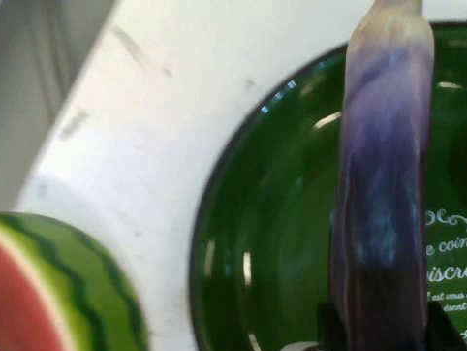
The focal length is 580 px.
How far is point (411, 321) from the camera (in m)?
0.16
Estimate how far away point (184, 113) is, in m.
0.32
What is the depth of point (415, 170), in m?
0.16
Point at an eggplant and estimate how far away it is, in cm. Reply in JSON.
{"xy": [379, 278], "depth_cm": 16.1}
